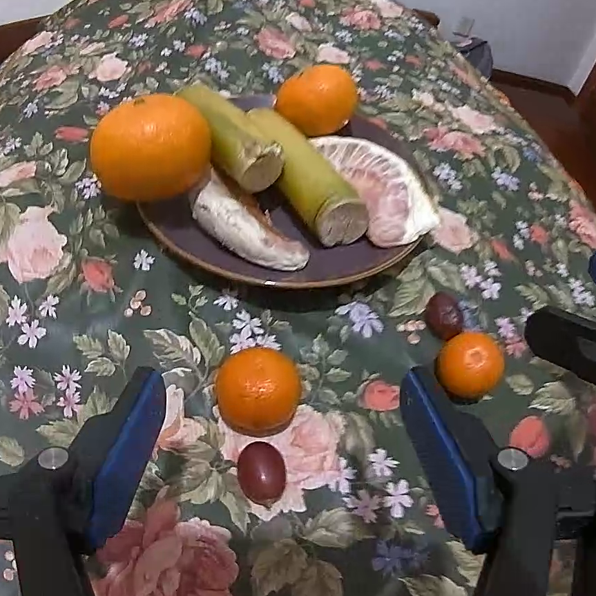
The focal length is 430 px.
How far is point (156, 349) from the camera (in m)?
0.195
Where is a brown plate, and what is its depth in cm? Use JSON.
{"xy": [331, 266], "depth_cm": 23.0}
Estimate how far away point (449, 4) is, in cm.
141.0
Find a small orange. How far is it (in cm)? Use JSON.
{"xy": [258, 388], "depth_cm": 16.7}
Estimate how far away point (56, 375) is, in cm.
17.6
